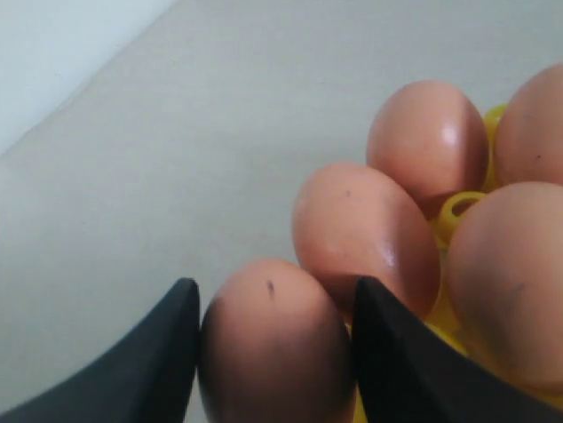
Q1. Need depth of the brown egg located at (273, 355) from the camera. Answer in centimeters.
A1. 9.9 cm

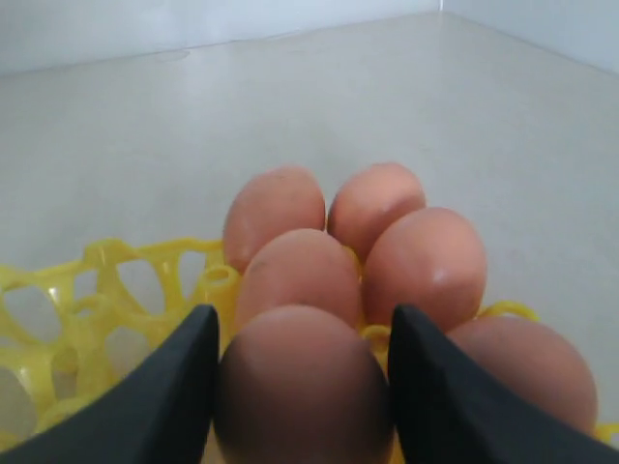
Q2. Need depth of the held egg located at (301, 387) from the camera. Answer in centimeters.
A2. 9.2 cm

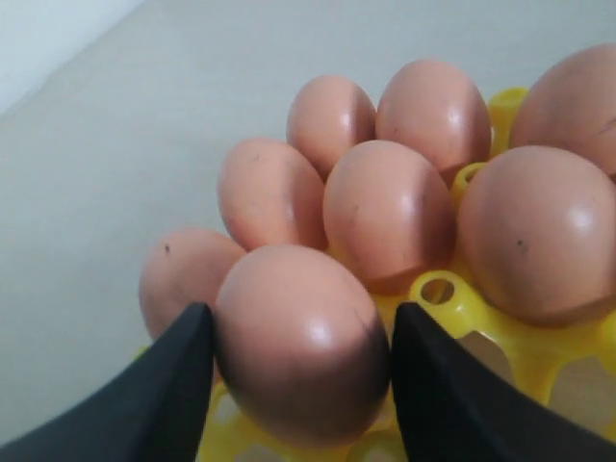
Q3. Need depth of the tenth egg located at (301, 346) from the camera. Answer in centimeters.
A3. 9.7 cm

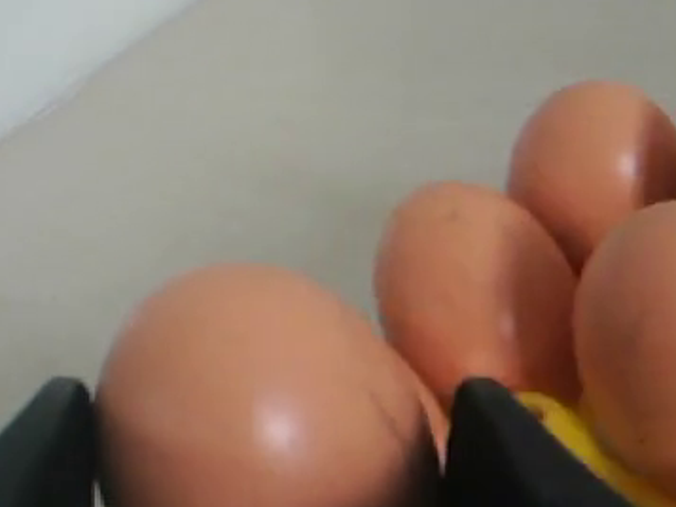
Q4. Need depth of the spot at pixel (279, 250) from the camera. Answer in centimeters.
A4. 37.5 cm

